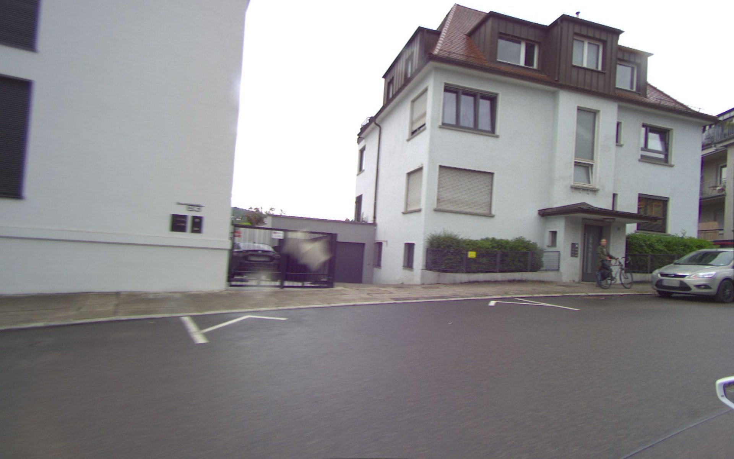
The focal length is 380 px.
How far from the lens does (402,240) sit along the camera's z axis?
1553 cm

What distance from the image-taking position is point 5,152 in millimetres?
7532

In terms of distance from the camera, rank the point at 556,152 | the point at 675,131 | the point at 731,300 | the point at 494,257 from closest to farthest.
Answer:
the point at 731,300 → the point at 494,257 → the point at 556,152 → the point at 675,131

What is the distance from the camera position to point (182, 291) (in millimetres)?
8715

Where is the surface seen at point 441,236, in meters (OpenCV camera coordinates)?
(2.52, 0.13, 13.26)

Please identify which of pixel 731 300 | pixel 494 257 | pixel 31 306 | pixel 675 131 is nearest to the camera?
pixel 31 306

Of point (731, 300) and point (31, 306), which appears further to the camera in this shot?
point (731, 300)

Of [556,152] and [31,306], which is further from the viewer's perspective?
[556,152]

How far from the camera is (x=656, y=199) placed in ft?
56.5

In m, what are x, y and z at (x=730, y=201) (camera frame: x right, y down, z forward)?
(21.49, -1.74, 22.42)

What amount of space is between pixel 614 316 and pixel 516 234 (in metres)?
7.17

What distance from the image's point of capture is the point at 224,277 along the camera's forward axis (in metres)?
9.57

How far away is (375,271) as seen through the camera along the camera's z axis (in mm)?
19009

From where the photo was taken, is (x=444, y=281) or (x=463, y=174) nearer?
(x=444, y=281)

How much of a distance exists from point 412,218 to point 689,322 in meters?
9.14

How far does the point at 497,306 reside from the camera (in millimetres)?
8398

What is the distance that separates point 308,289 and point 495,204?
854 cm

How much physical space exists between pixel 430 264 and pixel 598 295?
17.6ft

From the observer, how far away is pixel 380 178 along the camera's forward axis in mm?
19200

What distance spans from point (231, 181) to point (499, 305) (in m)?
7.02

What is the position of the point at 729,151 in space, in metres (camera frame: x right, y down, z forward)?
(21.62, -4.65, 22.63)

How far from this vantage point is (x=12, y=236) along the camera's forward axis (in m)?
7.52

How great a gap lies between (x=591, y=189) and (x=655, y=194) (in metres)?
3.96
